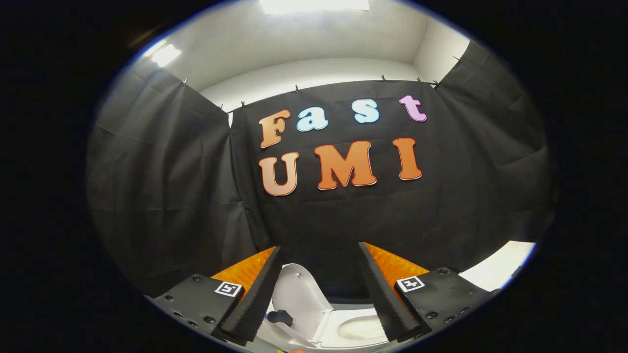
Query: nearer the camera? the spot at pixel 344,66 or the spot at pixel 322,160
Result: The spot at pixel 322,160
Query: At what distance from the camera does the spot at pixel 438,207 appear? A rough figure will do.
Result: 90 cm
Query: I'm wondering how far the spot at pixel 300,241 is from the spot at pixel 438,207. A rough figure will do.
Result: 103 cm
Query: What distance separates the spot at pixel 256,135 from the camera? A rough figure will do.
Result: 122 cm
Query: The spot at pixel 310,123 — depth? A rough figure will do.
Result: 114 cm
